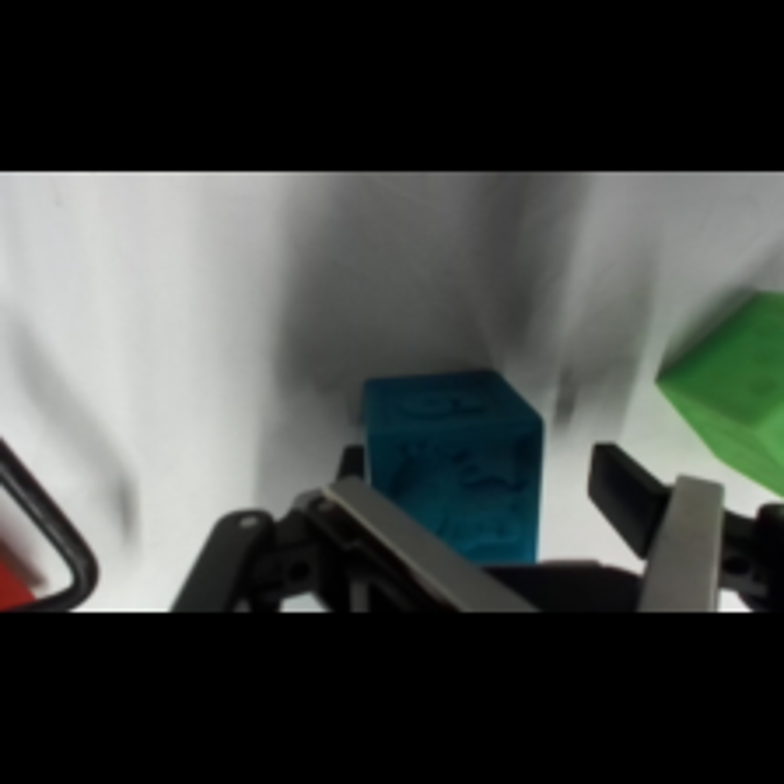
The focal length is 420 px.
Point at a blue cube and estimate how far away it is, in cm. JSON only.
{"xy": [460, 453], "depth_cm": 13.1}
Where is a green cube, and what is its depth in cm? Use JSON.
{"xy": [729, 386], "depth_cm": 15.2}
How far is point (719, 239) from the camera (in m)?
0.16
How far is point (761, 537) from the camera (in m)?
0.10
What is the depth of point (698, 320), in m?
0.17
